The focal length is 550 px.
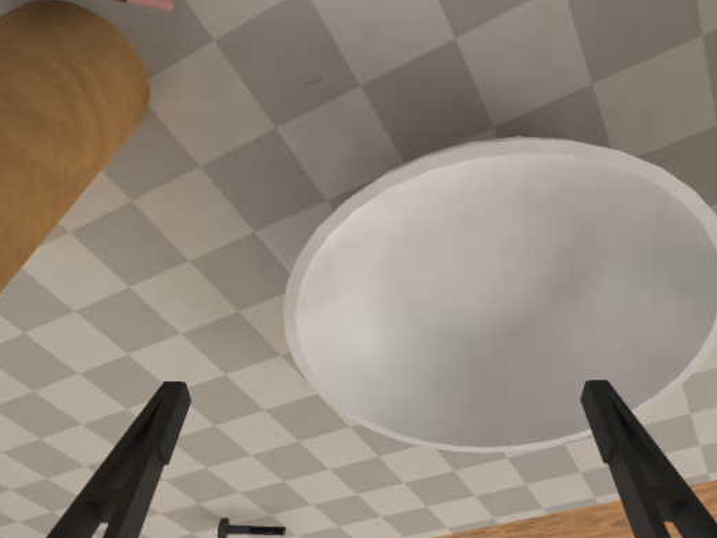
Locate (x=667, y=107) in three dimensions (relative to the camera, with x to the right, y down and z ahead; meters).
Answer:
(0.071, -0.037, 0.122)

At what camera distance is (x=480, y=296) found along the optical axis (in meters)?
0.16

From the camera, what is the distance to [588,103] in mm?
122

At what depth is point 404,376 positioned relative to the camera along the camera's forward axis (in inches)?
6.69

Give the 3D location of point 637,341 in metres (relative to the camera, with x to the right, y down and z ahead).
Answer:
(0.078, 0.020, 0.150)

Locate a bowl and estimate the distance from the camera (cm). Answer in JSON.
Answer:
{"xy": [508, 293], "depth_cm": 15.7}

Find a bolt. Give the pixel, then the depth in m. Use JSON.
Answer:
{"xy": [246, 530], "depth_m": 0.263}

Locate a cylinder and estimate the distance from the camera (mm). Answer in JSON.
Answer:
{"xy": [27, 136], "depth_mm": 89}

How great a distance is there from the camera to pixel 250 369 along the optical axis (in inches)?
7.62

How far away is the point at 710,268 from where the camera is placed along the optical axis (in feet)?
0.40

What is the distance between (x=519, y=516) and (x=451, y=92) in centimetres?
20.9

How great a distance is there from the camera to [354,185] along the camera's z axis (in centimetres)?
14.1

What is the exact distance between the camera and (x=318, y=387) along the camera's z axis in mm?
153

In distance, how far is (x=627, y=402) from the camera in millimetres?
153

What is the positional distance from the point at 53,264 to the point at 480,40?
13.5cm
